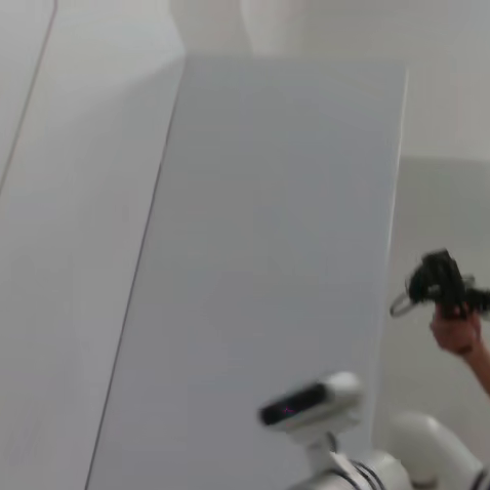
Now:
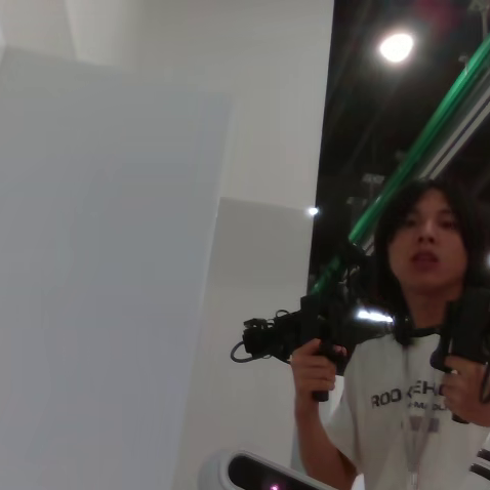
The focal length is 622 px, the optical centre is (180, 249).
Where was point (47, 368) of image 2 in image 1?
[245, 340]
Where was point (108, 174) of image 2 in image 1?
[286, 161]
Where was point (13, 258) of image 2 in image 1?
[208, 246]
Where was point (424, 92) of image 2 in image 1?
out of view
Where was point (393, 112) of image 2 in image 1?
out of view
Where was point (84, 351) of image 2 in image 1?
[276, 324]
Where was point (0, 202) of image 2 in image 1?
[193, 197]
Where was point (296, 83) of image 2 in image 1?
[488, 24]
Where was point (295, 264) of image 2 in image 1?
out of view
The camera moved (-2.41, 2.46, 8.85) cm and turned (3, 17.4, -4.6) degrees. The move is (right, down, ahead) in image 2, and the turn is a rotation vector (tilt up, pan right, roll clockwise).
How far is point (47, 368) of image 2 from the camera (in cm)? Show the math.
In image 1: (245, 340)
Lens distortion: small
With the camera's turn undone = (245, 340) rotated by (-3, -17.4, 4.6) degrees = (45, 373)
Parallax in y = 373 - 368 = 5 px, too small to triangulate
Depth by eye ≈ 82.4 cm
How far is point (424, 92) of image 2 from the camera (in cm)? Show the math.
In image 1: out of view, so can't triangulate
Depth by eye ≈ 399.1 cm
